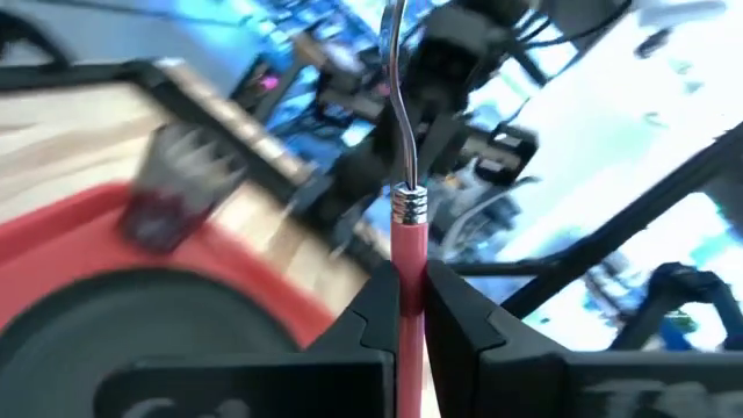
<question>real length of the dark-red cup located at (175, 192), in mm? Digits only.</question>
<answer>131</answer>
<question>Looking at the dark-red cup located at (175, 192), how wide is it, in mm? Digits only.</question>
<answer>78</answer>
<question>How far away from the viewer does the dark-red cup located at (175, 192) sit, in mm? Digits only.</question>
<answer>352</answer>
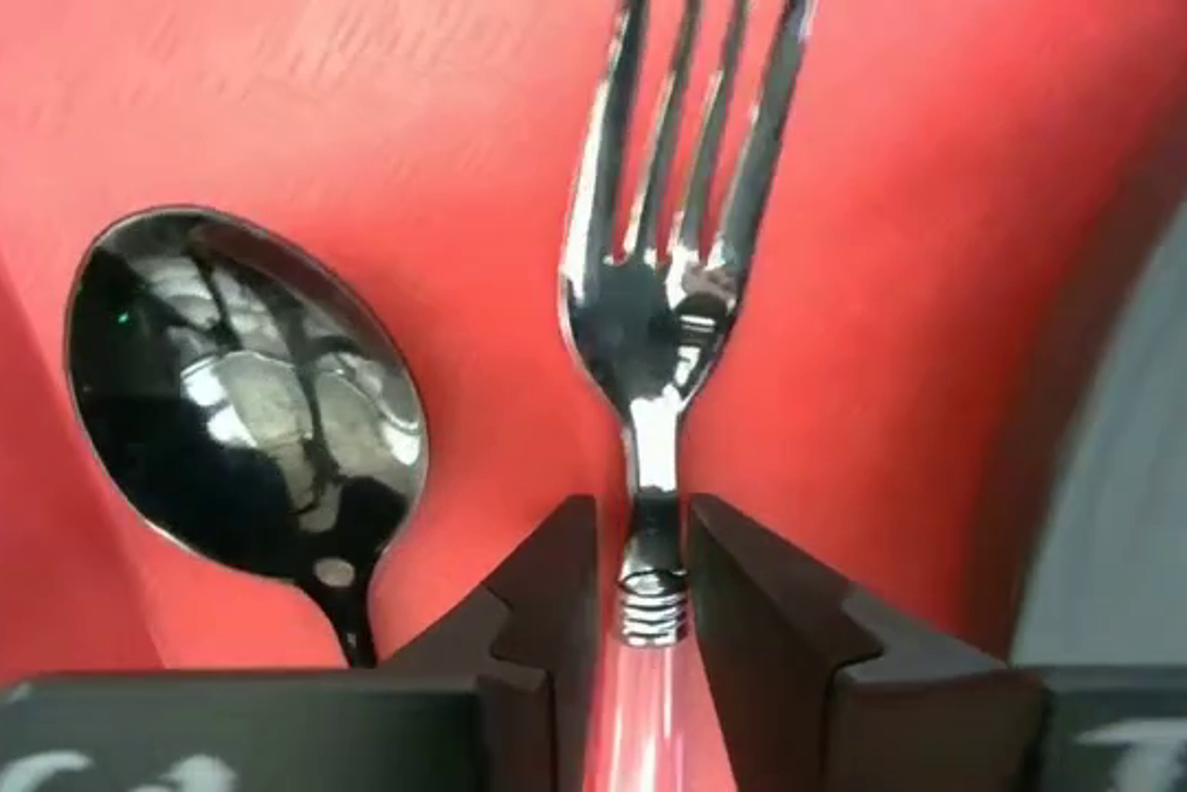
<question>Looking at the spoon located at (251, 419), how wide is it, in mm? Digits only.</question>
<answer>46</answer>
<question>How far away from the viewer does the spoon located at (251, 419) sit, in mm? Digits only.</question>
<answer>84</answer>
